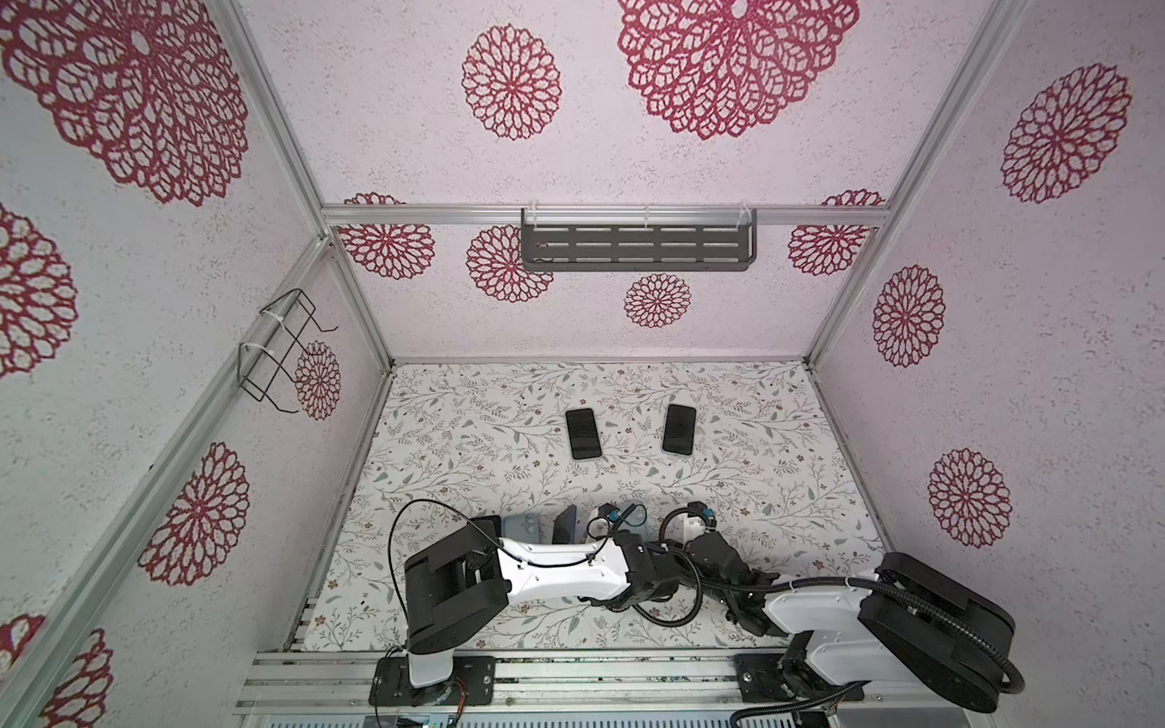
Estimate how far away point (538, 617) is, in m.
0.826
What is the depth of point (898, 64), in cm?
76.1
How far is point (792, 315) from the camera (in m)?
1.175
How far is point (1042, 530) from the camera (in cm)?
67.1
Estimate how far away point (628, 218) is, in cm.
94.3
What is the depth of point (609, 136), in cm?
84.3
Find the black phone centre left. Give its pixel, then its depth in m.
(584, 438), 1.069 m
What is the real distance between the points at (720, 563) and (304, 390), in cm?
85.3
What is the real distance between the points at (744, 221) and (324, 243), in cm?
87.7
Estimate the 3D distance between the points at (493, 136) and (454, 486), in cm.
70.8
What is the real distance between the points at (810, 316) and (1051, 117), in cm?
57.4
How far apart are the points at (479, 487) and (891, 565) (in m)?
0.749
